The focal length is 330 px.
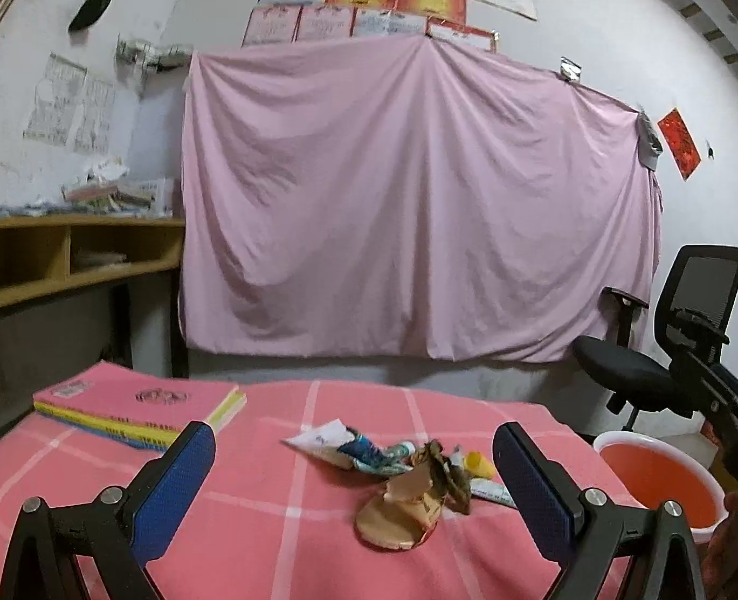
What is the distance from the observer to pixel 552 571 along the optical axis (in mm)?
122

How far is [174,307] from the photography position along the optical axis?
0.984m

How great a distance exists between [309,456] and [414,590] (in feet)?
0.454

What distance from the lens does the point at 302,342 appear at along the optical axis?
3.471 feet

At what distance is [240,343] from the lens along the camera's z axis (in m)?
1.031

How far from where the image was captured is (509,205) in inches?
39.59

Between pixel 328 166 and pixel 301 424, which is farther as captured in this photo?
pixel 328 166

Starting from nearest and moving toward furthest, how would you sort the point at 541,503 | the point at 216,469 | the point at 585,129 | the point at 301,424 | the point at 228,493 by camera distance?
the point at 541,503
the point at 228,493
the point at 216,469
the point at 301,424
the point at 585,129

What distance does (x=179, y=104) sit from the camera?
0.924 m

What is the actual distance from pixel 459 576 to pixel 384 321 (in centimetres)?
91.2

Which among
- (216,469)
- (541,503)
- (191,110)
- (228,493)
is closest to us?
(541,503)

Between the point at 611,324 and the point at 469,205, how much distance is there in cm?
77.4

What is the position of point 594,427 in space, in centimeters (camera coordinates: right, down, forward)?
(101.4, 53.4, 113.8)

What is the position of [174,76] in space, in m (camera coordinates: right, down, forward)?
(-0.728, -0.897, 0.902)

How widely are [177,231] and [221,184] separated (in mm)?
206

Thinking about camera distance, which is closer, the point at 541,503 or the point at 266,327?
the point at 541,503

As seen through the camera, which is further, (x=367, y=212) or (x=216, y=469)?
(x=367, y=212)

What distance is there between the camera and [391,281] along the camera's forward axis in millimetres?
1018

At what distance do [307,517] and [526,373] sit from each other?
1.144m

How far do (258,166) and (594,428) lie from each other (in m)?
1.681

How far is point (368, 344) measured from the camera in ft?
3.475

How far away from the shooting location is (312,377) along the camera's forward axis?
1.099 meters

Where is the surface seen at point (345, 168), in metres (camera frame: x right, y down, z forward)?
(-0.068, -0.414, 0.981)
